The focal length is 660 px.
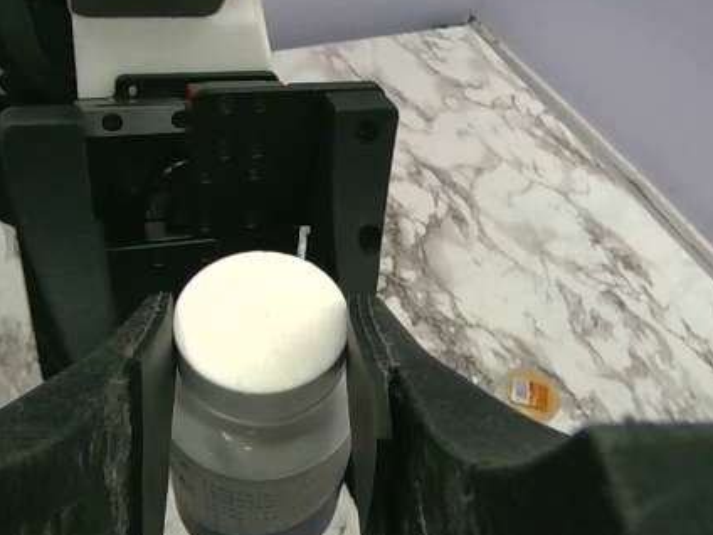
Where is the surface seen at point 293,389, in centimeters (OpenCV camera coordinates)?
(-1.3, 2.4, 13.3)

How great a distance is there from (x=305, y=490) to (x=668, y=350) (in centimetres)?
55.6

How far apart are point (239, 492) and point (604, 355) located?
520 mm

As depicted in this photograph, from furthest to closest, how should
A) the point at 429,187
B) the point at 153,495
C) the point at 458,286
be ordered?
the point at 429,187
the point at 458,286
the point at 153,495

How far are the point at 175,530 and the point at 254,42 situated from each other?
354mm

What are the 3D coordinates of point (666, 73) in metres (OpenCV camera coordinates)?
(0.330, -0.208, 0.722)

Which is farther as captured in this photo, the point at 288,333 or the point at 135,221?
the point at 135,221

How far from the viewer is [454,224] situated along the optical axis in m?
0.665

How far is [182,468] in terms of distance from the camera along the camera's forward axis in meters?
0.151

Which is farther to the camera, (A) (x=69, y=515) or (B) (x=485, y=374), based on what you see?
(B) (x=485, y=374)

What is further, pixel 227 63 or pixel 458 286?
pixel 458 286

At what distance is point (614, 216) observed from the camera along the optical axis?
28.46 inches

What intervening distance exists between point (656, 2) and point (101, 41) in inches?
27.17

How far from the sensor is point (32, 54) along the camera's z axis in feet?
0.740

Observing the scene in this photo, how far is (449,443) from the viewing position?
70mm

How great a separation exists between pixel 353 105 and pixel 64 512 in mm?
151

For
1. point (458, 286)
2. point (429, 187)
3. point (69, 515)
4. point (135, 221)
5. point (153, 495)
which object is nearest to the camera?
point (69, 515)

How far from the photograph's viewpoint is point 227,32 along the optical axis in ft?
0.628

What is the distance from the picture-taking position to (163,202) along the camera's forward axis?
20.5 centimetres

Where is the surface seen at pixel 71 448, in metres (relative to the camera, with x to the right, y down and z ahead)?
(-0.030, 0.019, 0.069)

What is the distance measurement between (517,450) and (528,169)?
2.398 ft

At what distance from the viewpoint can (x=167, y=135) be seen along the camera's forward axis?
7.58 inches

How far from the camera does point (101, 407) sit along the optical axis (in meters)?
0.084
